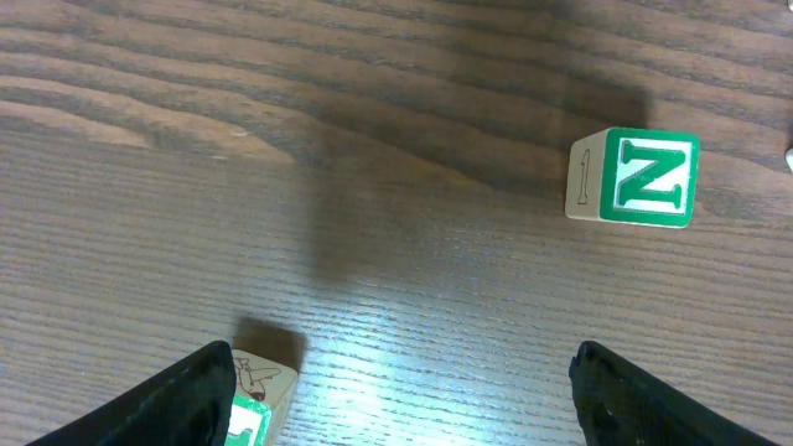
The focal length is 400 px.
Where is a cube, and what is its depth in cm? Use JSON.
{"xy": [635, 166], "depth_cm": 12.4}
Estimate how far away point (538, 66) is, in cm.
15.4
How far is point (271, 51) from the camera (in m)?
0.158
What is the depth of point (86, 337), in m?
0.167
